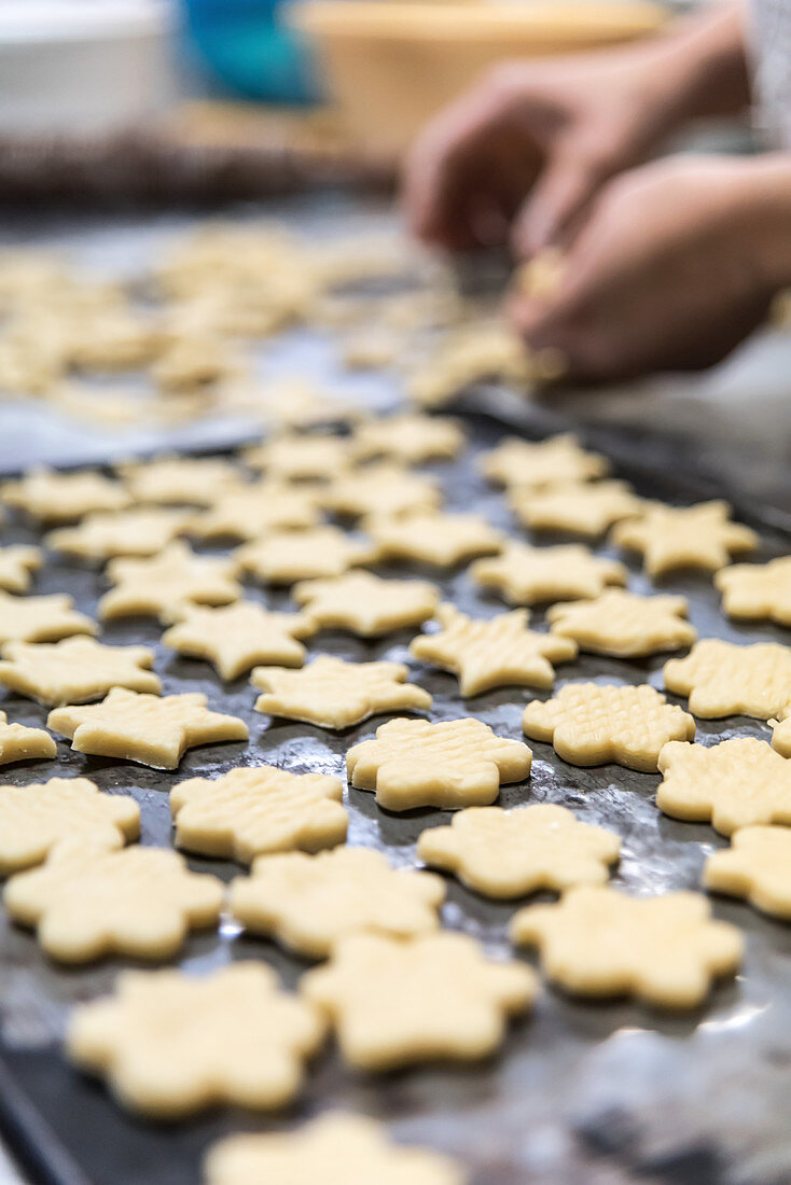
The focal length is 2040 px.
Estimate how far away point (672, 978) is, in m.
0.42
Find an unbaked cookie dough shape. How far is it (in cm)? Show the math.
Position in the image: (196, 1041)
Edge pixels: (66, 1043), (321, 1039)
Size in pixels = sqrt((321 - 66)^2 + (1043 - 1039)^2) = 255 px
Physical size: about 5.0 cm
Depth = focal length * physical size / size in pixels = 2040 * 5.0 / 255 = 40.0 cm
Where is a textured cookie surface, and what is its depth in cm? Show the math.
Position in the image: (633, 945)
Edge pixels: (511, 931), (739, 957)
Size in pixels = sqrt((739 - 511)^2 + (957 - 931)^2) = 229 px
Physical size: about 4.8 cm
Depth = focal length * physical size / size in pixels = 2040 * 4.8 / 229 = 42.8 cm
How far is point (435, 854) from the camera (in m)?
0.46
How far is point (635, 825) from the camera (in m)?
0.49
